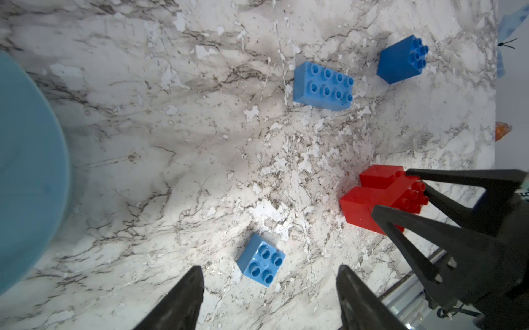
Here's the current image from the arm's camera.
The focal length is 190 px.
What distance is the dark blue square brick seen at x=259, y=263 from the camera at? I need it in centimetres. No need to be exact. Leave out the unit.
17
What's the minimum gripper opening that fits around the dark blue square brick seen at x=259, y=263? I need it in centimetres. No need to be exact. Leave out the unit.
4
